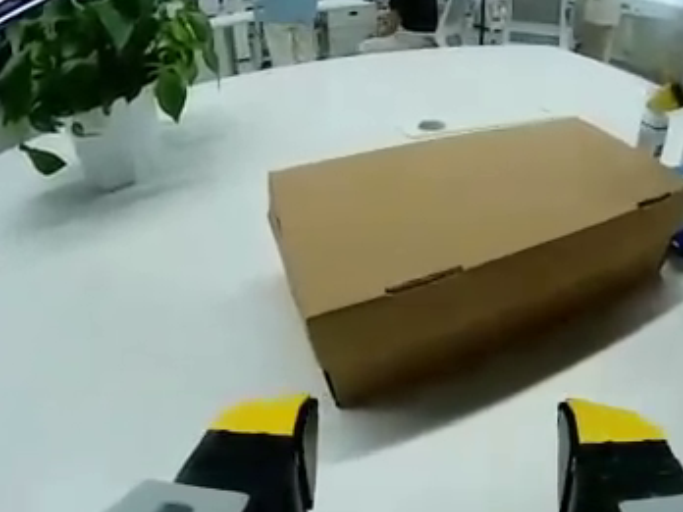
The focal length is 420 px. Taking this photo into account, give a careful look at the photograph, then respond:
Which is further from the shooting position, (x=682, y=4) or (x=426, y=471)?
(x=682, y=4)

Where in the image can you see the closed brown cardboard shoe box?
(470, 234)

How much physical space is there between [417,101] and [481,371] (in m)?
0.56

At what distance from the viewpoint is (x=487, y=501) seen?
0.606ft

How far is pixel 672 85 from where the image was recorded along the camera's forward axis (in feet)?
0.93

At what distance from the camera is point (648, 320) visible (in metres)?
0.25

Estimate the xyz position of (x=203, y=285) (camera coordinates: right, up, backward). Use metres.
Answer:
(-0.125, -0.028, -0.358)

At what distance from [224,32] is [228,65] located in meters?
0.27

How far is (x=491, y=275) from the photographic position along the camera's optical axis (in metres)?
0.21

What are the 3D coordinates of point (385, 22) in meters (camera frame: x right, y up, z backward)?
(0.243, 1.619, -2.551)

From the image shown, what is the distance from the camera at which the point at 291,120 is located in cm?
65.8

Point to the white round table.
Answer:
(48, 328)

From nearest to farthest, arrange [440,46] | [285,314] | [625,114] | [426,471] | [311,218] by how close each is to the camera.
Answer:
[426,471] < [311,218] < [285,314] < [625,114] < [440,46]

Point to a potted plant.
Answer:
(95, 73)

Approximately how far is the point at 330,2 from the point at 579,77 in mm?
2773

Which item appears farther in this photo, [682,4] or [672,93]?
[682,4]

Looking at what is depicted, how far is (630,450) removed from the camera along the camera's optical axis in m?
0.07

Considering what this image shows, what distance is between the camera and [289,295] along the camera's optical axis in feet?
1.10

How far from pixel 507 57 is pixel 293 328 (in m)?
0.97

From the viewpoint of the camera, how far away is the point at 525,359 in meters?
0.25
